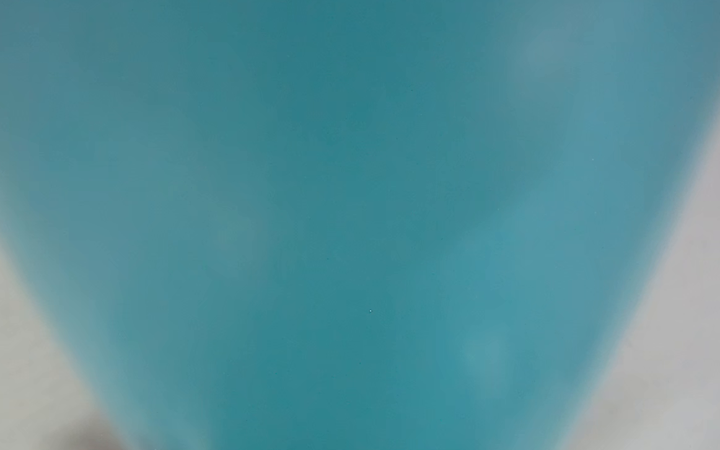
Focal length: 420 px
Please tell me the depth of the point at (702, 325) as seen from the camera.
Depth: 96 millimetres.
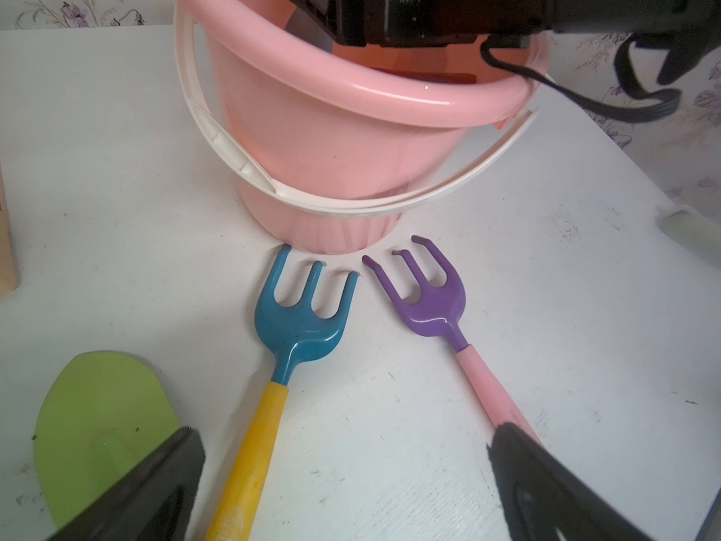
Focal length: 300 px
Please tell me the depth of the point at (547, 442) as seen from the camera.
Depth: 276 millimetres.
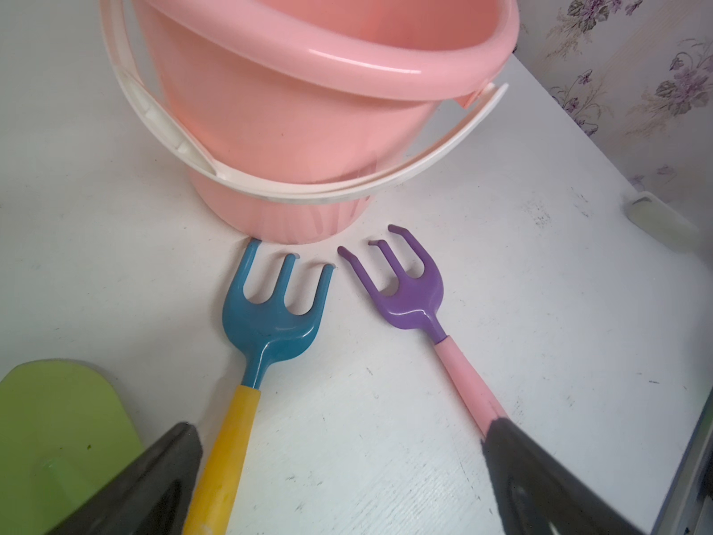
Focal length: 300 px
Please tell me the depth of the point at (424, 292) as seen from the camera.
Depth: 271 millimetres.
